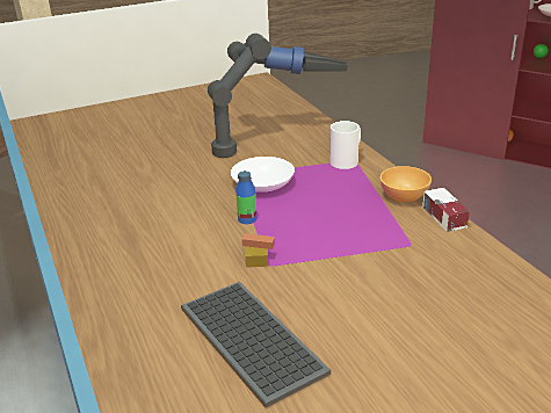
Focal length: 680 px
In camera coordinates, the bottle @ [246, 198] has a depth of 1.5m.
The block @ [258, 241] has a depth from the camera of 1.4m.
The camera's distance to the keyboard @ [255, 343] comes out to 1.2m.
